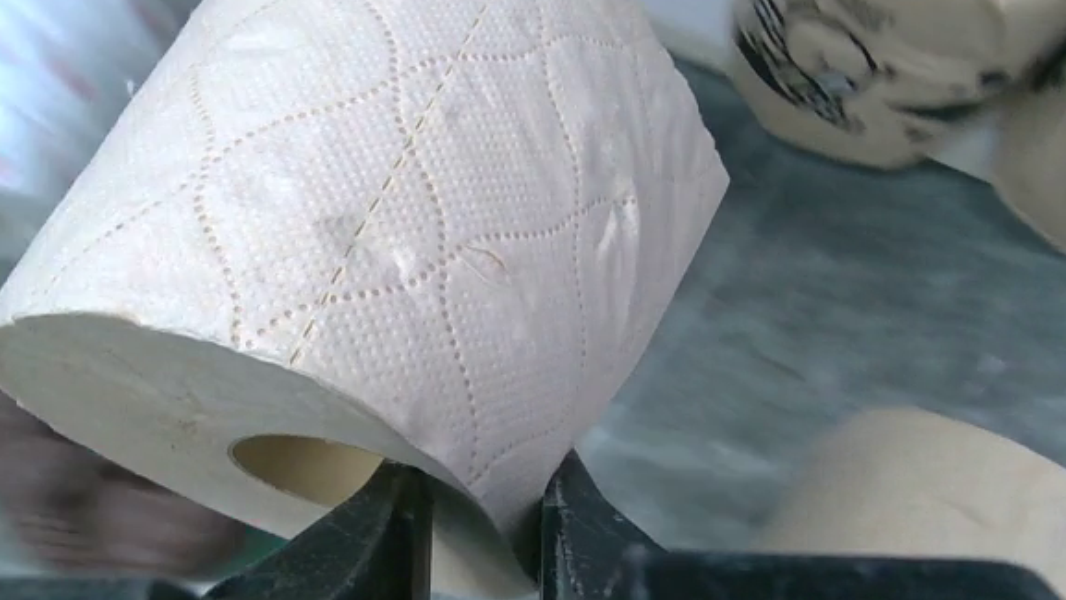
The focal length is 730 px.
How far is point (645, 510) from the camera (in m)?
0.33
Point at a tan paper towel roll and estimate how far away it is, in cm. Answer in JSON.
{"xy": [390, 218], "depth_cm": 10.0}
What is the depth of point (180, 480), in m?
0.16
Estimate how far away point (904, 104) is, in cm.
25.3
